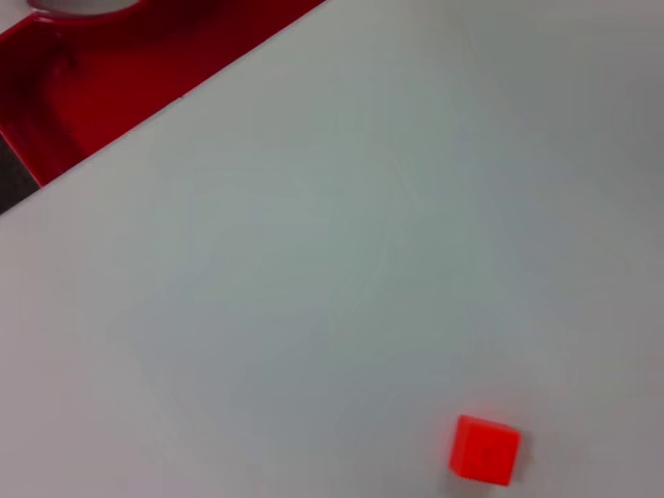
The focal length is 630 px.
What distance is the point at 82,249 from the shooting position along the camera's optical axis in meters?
0.180

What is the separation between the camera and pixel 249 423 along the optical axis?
183mm

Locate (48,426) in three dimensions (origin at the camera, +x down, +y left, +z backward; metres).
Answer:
(0.049, 0.081, -0.178)

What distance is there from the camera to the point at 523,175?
19.0 centimetres

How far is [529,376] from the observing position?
189 millimetres

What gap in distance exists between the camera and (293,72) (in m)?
0.185

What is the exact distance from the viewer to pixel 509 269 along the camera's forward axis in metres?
0.189

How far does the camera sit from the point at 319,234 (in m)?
0.185

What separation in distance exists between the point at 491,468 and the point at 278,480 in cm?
6.1

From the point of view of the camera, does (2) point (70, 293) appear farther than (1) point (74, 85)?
No

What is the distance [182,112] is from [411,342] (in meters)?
0.095

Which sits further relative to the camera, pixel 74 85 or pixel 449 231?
pixel 74 85

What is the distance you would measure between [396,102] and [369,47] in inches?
0.71

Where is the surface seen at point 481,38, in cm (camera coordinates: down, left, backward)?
(-6.4, -4.3, -19.0)

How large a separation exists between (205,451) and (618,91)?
0.535 feet

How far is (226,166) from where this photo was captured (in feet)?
0.602

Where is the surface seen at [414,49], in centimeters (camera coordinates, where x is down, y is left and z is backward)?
(-6.0, -2.3, -18.8)

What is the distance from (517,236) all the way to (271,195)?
0.075 m

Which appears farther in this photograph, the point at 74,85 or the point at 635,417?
the point at 74,85

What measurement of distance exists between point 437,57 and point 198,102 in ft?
0.236

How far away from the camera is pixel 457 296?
7.40 inches
